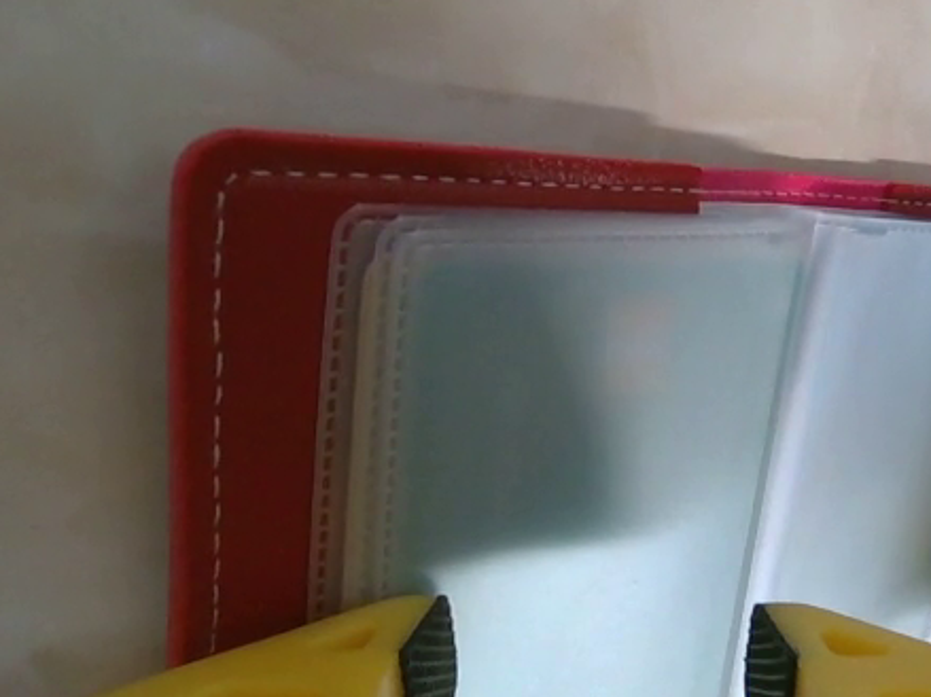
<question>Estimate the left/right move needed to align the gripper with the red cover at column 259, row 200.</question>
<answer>31 mm left</answer>
